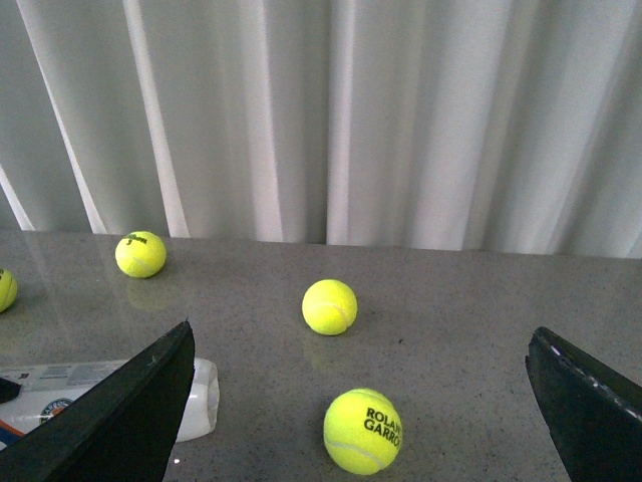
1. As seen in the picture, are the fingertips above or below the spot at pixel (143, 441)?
Above.
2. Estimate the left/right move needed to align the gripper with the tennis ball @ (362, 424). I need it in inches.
Right: 1.0 inches.
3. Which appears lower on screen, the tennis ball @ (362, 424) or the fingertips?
The tennis ball @ (362, 424).
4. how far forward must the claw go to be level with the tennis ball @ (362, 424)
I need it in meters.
0.131 meters.
